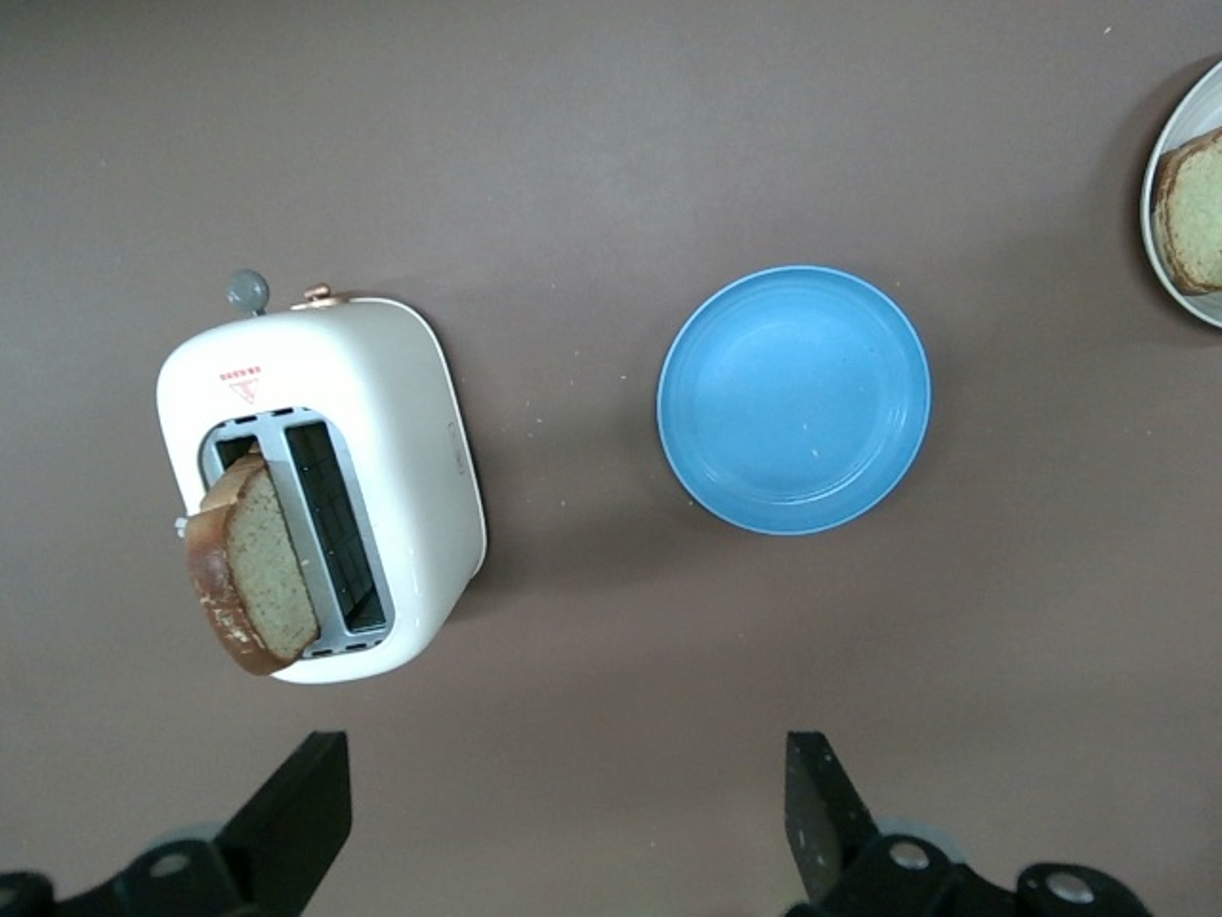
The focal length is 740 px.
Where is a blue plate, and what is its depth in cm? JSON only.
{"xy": [793, 400], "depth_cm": 55.2}
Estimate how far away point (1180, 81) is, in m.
0.497
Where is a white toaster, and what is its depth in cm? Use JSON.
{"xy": [411, 423], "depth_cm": 45.2}
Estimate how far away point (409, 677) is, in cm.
63.0
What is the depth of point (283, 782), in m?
0.127
